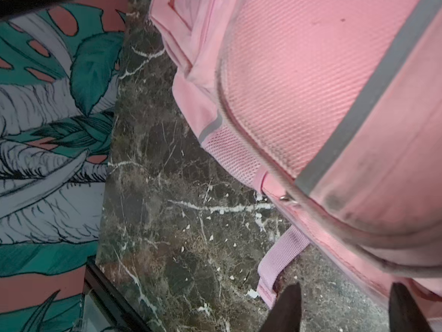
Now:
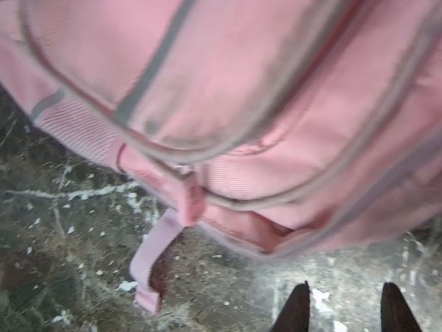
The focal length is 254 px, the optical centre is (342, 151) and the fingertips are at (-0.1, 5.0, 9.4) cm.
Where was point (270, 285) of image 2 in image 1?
[385, 322]
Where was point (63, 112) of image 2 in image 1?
[220, 137]
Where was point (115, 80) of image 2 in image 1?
[295, 145]
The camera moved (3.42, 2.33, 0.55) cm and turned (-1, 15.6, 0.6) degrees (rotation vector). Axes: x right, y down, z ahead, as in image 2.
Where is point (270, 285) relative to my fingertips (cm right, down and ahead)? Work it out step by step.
In image 1: (385, 322)
Lens distortion: small
Without the rotation = (385, 322) rotated by (1, -15.6, -0.6) degrees = (317, 314)
Parallax in x = 317 - 270 = 47 px
Pixels from centre = 317 - 342 = -25 px
Depth = (focal length * move right - pixels from centre * move ahead) / parallax = (254 * 3.42 - (-25) * 0.55) / 47 = (868.68 - (-13.75)) / 47 = 882.43 / 47 = 18.8 cm
Right of the camera ≈ -5.4 cm
Down from the camera ≈ 9.2 cm
From the fingertips = (right, down, depth) - fingertips = (-5.4, 9.2, 18.8) - (-0.1, 5.0, 9.4) = (-5.3, 4.2, 9.4) cm
Between the fingers? no
